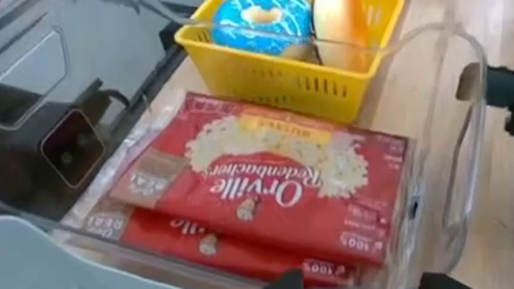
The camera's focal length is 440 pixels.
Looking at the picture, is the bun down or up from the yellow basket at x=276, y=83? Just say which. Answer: up
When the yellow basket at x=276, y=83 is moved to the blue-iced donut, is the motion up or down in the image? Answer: up
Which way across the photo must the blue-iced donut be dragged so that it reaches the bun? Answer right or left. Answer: right
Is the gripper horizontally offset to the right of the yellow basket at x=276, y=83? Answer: yes
